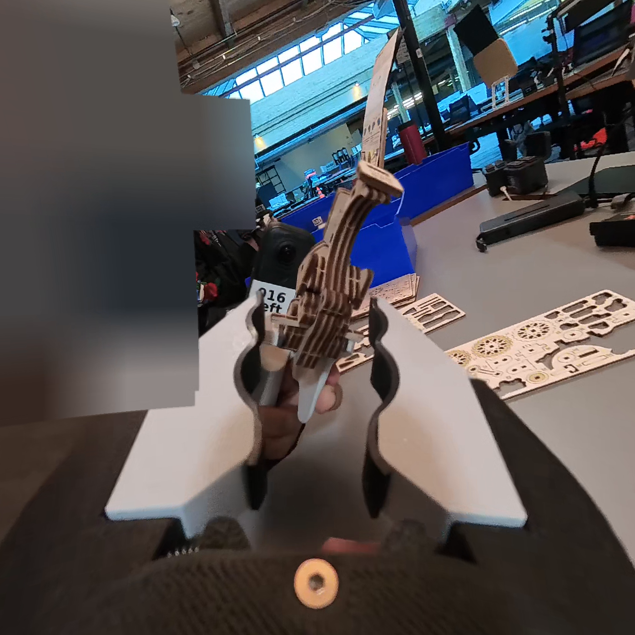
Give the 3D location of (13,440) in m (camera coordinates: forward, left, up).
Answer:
(0.237, 0.198, -0.081)

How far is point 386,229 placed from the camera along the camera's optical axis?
544 mm

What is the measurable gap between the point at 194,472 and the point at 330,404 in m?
0.147

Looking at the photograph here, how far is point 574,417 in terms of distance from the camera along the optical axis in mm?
227

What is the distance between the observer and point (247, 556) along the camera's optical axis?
2.03 inches

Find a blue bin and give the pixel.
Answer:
(402,219)

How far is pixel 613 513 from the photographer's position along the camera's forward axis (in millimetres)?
171

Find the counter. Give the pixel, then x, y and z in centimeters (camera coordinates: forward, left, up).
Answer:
(591, 460), at (19.8, -15.1, -7.9)

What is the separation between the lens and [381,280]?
0.591 metres

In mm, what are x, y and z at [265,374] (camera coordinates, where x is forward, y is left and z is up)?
(247, 35, -39)

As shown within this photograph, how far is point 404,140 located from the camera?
3.760 ft

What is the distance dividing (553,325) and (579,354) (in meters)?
0.047

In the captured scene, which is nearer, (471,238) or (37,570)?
(37,570)

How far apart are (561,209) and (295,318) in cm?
50.4

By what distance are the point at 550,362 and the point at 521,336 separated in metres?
0.046

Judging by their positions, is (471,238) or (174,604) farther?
(471,238)

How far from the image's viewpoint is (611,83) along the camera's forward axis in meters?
1.666

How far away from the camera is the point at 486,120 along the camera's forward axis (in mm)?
2757
